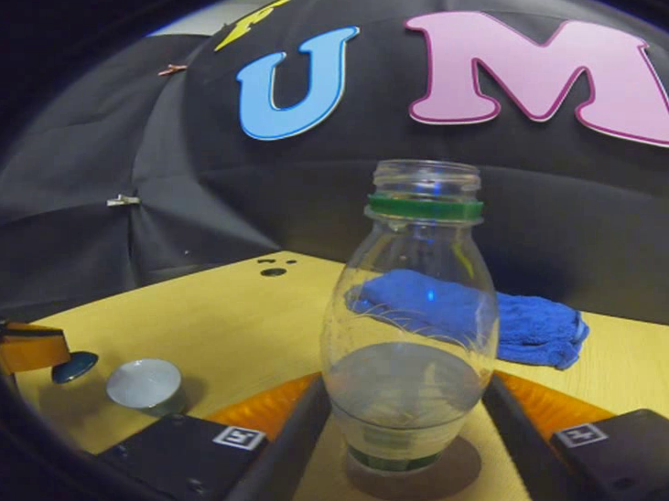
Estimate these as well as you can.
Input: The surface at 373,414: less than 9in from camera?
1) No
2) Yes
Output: 2)
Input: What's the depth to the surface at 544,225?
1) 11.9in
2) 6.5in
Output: 1)
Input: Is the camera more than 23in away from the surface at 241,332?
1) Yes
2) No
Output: 2)
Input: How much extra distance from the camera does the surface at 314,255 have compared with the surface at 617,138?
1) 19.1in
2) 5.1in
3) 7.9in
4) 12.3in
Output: 1)
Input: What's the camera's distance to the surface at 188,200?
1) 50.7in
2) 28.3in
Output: 2)
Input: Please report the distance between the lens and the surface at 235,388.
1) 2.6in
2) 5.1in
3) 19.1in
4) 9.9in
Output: 4)
